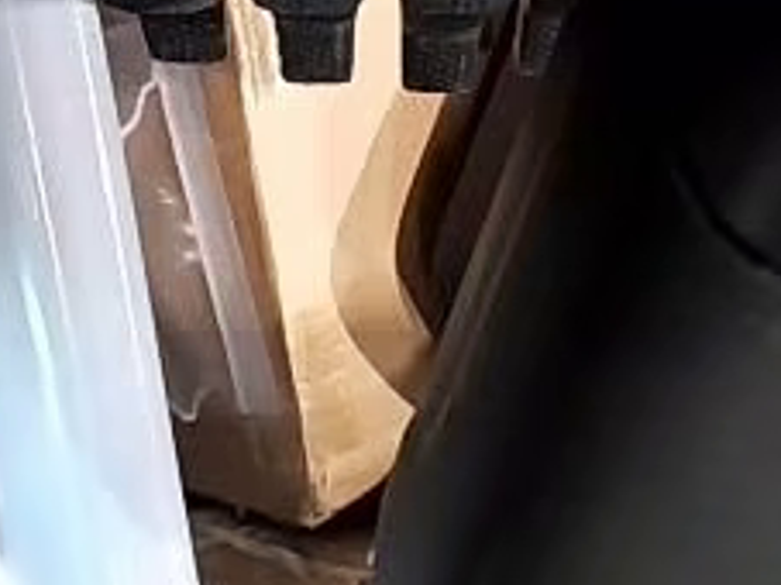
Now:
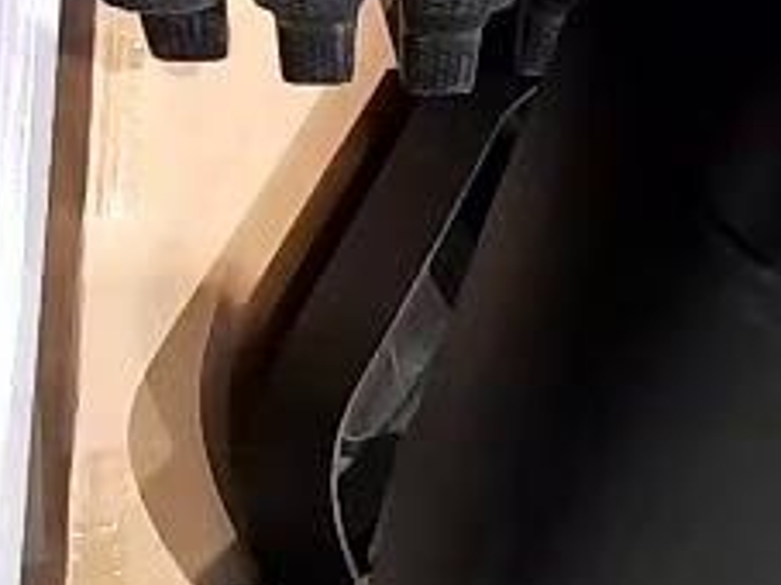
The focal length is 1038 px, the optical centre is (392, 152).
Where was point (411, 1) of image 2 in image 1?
on the gripper
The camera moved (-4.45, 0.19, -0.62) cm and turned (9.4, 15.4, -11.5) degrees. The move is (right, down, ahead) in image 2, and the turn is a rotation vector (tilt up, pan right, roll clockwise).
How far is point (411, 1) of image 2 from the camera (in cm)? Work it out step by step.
Match in image 1: it moves with the camera, so can't triangulate
Depth by eye ≈ 13.8 cm
